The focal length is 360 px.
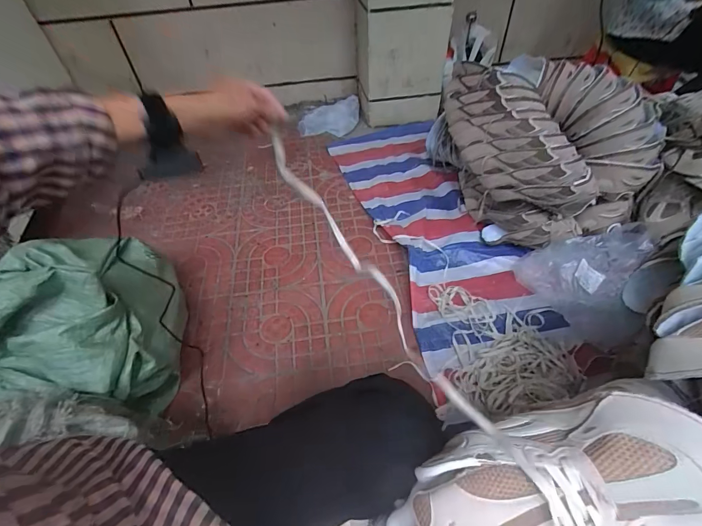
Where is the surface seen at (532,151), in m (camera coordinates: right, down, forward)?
(0.418, -0.258, 0.830)

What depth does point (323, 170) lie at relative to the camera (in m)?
1.354

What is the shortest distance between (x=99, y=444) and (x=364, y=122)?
1.314m

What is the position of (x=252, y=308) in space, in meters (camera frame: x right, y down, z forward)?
(-0.261, 0.119, 0.951)

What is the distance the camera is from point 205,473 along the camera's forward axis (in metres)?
0.390

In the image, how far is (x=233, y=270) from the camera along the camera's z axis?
41.57 inches

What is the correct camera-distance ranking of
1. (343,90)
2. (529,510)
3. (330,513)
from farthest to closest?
(343,90), (330,513), (529,510)

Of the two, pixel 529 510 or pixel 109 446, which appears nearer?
pixel 529 510

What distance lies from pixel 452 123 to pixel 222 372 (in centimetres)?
86.2

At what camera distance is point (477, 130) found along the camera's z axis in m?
0.888

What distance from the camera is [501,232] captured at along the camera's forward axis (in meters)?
1.004

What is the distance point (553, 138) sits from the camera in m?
0.818

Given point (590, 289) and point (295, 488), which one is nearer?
point (295, 488)

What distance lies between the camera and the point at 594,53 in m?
1.206

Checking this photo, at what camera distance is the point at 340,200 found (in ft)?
4.085

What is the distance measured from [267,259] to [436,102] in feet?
2.804

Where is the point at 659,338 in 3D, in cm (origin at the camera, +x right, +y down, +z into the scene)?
(29.9, 7.3, 34.9)

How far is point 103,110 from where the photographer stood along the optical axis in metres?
0.346

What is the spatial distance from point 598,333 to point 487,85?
0.635m

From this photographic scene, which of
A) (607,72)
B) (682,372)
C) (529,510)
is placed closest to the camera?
(529,510)

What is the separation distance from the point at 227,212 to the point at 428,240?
0.661m

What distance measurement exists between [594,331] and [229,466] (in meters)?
0.801

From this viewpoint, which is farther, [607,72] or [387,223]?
[387,223]
